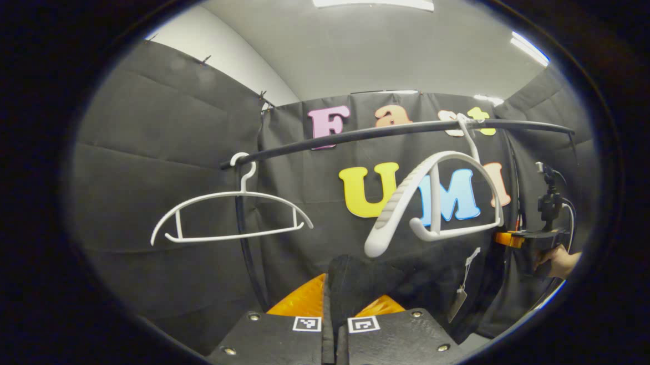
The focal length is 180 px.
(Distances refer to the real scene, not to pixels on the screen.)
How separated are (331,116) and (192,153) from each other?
0.94 meters

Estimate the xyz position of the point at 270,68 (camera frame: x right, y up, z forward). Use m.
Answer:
(-0.839, 1.960, 2.071)

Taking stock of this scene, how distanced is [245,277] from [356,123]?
4.198 feet

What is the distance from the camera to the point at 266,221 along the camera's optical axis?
3.494 feet

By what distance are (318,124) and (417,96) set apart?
763mm

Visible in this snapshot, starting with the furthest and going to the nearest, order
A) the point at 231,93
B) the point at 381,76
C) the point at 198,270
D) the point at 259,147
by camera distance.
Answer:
1. the point at 381,76
2. the point at 259,147
3. the point at 231,93
4. the point at 198,270

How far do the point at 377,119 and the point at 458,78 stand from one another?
7.301 feet

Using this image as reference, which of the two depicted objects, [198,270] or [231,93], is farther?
[231,93]

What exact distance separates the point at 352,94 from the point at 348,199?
0.87 metres

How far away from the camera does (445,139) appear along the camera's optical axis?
91.2 centimetres

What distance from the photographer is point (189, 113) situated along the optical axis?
639 millimetres

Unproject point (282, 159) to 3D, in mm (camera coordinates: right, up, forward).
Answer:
(-292, 181, 1183)

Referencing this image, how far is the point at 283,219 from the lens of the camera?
104.0 centimetres

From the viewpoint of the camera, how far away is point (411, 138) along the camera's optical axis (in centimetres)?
98.6

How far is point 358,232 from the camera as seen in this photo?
2.998 feet

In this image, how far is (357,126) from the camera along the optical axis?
3.584 ft

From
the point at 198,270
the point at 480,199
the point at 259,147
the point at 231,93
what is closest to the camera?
the point at 198,270

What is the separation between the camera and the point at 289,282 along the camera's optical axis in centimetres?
91.9

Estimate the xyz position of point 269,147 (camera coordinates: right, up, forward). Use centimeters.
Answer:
(-41.2, 29.5, 125.3)

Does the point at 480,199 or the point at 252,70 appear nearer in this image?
the point at 480,199

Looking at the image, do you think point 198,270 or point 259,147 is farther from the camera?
point 259,147

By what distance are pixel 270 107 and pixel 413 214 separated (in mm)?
1511

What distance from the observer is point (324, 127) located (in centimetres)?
116.8
